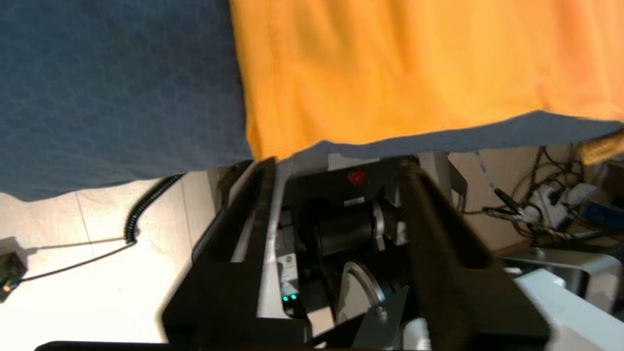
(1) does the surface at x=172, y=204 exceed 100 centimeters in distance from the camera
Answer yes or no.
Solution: No.
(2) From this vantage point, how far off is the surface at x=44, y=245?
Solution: 65.4 centimeters.
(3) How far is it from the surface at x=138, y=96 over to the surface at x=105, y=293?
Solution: 78.5 centimeters.
